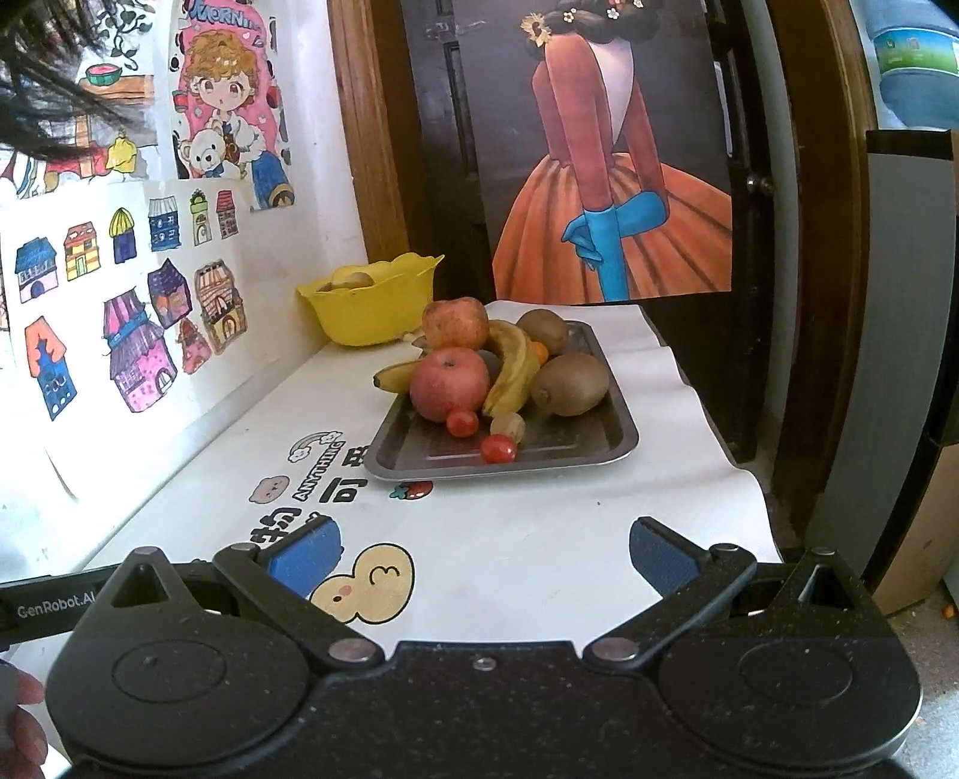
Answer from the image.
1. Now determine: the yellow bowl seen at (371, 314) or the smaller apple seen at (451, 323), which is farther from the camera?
Of the pair the yellow bowl seen at (371, 314) and the smaller apple seen at (451, 323), the one farther out is the yellow bowl.
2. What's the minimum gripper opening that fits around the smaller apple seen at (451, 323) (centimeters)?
The smaller apple seen at (451, 323) has a width of 4.4 centimetres.
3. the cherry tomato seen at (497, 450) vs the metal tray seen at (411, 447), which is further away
Depth comparison of the cherry tomato seen at (497, 450) and the metal tray seen at (411, 447): the farther is the metal tray.
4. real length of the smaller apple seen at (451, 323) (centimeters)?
Measured along its longest side, the smaller apple seen at (451, 323) is about 6.3 centimetres.
